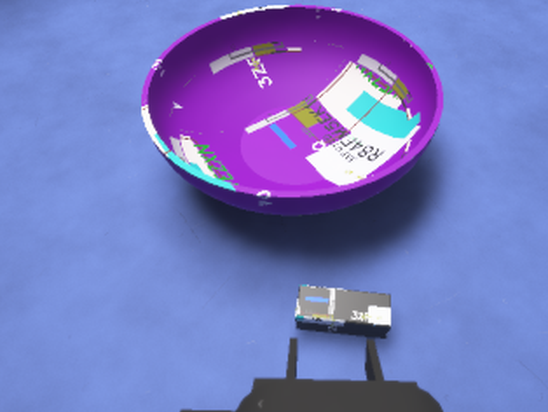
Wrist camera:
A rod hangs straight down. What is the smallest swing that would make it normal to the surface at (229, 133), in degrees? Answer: 26
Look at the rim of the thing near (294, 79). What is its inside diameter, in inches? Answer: 8.1
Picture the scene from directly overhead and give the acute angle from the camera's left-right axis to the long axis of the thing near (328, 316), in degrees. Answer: 9
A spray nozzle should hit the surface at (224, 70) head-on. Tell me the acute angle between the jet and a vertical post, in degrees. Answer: 46
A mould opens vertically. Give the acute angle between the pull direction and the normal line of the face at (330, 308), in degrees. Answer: 0
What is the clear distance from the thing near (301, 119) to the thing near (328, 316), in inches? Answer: 1.7
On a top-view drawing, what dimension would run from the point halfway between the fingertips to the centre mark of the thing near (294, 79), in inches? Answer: 7.6
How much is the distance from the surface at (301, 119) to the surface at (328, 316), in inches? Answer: 7.4
